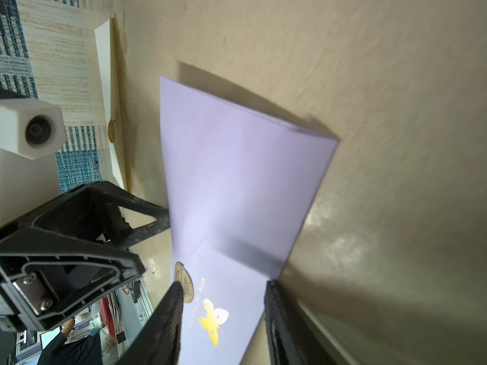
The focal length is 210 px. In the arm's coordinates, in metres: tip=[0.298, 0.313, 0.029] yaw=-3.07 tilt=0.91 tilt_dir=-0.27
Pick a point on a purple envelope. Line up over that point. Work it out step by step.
Purple envelope: pixel (246, 165)
Where the gripper would land: (249, 281)
Gap right in the picture ≈ -0.001 m
Gap up in the picture ≈ 0.056 m
Picture right, in the arm's axes = (cos(yaw), sin(yaw)) = (cos(-3.07), sin(-3.07)) = (-0.997, -0.072)
Picture up, in the arm's axes = (-sin(yaw), cos(yaw)) = (0.072, -0.997)
Move = gap right * picture right + gap up * picture up = -0.001 * (-0.997, -0.072) + 0.056 * (0.072, -0.997) = (0.005, -0.056) m
Target = tip + move = (0.298, 0.313) + (0.005, -0.056) = (0.303, 0.257) m
Distance to move = sqrt(0.005^2 + (-0.056)^2) = 0.056 m
Lined up already (within 0.02 m)? 0.056 >= 0.02, so no
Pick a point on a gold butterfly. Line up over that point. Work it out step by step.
Gold butterfly: pixel (215, 318)
Where the gripper would land: (249, 281)
Gap right in the picture ≈ -0.032 m
Gap up in the picture ≈ -0.046 m
Picture right, in the arm's axes = (cos(yaw), sin(yaw)) = (cos(-3.07), sin(-3.07)) = (-0.997, -0.072)
Picture up, in the arm's axes = (-sin(yaw), cos(yaw)) = (0.072, -0.997)
Move = gap right * picture right + gap up * picture up = -0.032 * (-0.997, -0.072) + (-0.046) * (0.072, -0.997) = (0.029, 0.048) m
Target = tip + move = (0.298, 0.313) + (0.029, 0.048) = (0.327, 0.361) m
Distance to move = sqrt(0.029^2 + 0.048^2) = 0.056 m
Lined up already (within 0.02 m)? 0.056 >= 0.02, so no
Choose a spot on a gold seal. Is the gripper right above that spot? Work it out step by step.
Gold seal: pixel (181, 274)
Where the gripper would land: (249, 281)
Gap right in the picture ≈ -0.081 m
Gap up in the picture ≈ -0.040 m, ignoring height (the point only appears above the landing spot because of the viewpoint)
Picture right, in the arm's axes = (cos(yaw), sin(yaw)) = (cos(-3.07), sin(-3.07)) = (-0.997, -0.072)
Picture up, in the arm's axes = (-sin(yaw), cos(yaw)) = (0.072, -0.997)
Move = gap right * picture right + gap up * picture up = -0.081 * (-0.997, -0.072) + (-0.040) * (0.072, -0.997) = (0.078, 0.046) m
Target = tip + move = (0.298, 0.313) + (0.078, 0.046) = (0.376, 0.359) m
Distance to move = sqrt(0.078^2 + 0.046^2) = 0.091 m
Lined up (within 0.02 m)? 0.091 >= 0.02, so no
